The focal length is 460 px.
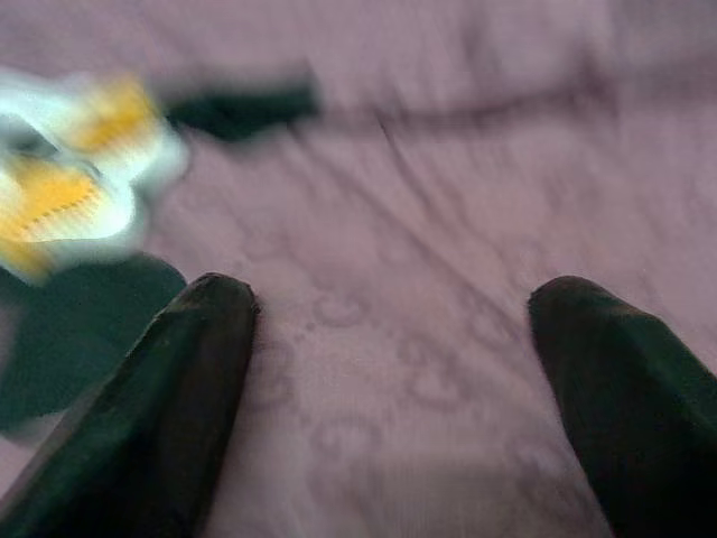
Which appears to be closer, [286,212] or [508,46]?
[286,212]

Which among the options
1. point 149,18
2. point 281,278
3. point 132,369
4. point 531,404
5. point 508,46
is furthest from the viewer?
point 149,18

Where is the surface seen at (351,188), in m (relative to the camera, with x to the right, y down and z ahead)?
(-0.002, -0.021, 0.128)

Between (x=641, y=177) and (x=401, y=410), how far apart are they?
93 mm

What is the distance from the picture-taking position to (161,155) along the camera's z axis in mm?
141

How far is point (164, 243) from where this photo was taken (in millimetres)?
123

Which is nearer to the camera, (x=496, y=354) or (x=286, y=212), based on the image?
(x=496, y=354)

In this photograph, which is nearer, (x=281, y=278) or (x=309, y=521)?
(x=309, y=521)

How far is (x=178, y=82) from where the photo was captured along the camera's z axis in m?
0.163

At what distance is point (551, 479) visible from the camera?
0.082 meters

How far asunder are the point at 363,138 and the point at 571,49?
76 millimetres

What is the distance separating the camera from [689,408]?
5.8cm

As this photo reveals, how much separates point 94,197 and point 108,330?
0.160 ft

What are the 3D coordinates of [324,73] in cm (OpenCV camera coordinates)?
(-1.2, -6.7, 16.0)

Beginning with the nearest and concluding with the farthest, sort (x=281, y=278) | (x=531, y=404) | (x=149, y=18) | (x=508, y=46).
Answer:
1. (x=531, y=404)
2. (x=281, y=278)
3. (x=508, y=46)
4. (x=149, y=18)

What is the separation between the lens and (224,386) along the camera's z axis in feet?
0.260

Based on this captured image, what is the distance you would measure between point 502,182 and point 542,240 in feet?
0.069

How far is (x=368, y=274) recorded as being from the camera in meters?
0.112

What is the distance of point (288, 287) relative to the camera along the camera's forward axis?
11.1 cm

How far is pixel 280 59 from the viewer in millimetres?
167

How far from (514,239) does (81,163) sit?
0.417ft

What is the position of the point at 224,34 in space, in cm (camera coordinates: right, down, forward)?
(-5.3, -9.2, 18.1)
